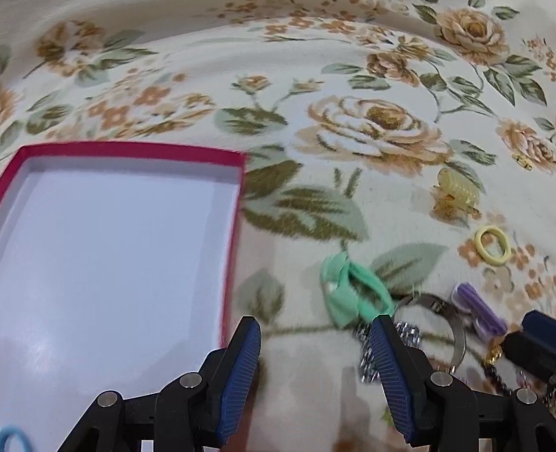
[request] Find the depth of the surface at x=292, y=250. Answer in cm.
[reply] Roughly 19.3 centimetres from the viewpoint.
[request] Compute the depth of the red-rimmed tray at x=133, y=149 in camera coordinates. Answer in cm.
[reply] About 19.5 centimetres.
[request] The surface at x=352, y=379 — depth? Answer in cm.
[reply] Roughly 14.6 centimetres.
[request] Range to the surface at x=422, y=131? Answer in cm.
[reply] I'd say 27.4 centimetres.
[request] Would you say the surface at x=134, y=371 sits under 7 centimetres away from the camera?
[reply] Nope
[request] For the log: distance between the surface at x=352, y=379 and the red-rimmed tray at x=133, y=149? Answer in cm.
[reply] Roughly 21.1 centimetres.
